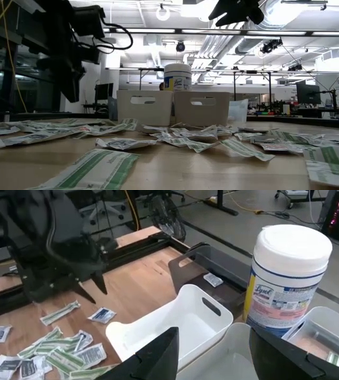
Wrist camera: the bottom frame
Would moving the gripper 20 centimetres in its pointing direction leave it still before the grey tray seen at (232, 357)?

Yes

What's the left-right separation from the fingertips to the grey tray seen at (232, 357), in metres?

0.054 metres right

